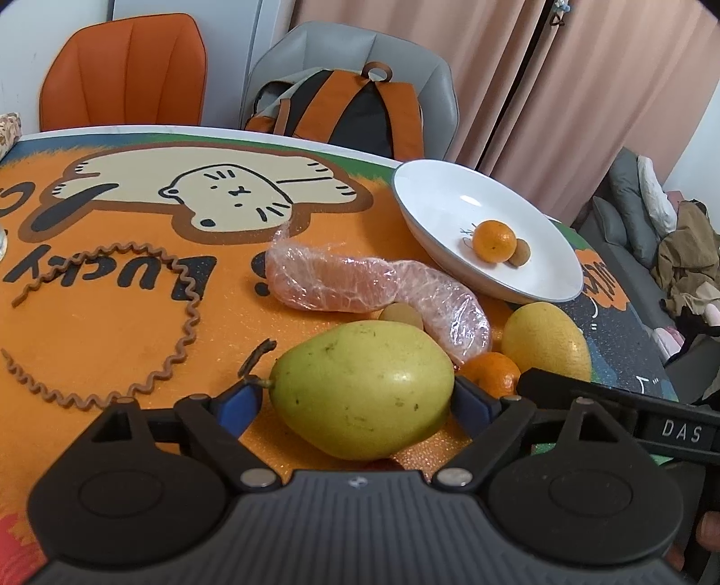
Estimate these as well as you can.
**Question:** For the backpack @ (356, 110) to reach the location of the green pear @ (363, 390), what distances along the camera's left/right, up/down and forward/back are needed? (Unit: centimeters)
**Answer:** 0.3 centimetres to the right, then 39.5 centimetres down, then 45.6 centimetres back

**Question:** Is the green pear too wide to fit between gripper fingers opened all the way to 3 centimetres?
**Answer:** Yes

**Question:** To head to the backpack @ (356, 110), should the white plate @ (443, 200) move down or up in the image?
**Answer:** Up

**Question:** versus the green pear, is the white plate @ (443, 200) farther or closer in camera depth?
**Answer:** Farther

